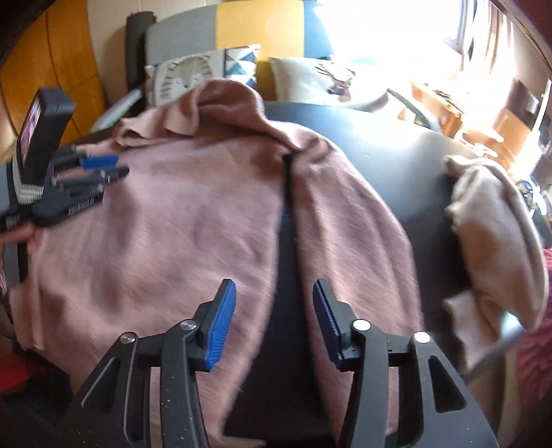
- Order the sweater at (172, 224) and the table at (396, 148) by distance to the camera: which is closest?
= sweater
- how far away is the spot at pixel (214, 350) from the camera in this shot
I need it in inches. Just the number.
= 2.9
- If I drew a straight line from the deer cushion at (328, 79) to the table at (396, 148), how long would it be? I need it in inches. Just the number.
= 20.8
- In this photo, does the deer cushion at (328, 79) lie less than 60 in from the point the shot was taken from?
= yes
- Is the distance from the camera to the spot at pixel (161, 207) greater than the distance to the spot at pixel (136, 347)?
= yes
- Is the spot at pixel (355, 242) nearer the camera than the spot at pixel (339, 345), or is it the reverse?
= spot at pixel (339, 345)
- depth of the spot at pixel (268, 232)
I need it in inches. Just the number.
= 7.6
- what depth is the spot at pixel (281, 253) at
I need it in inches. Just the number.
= 7.4
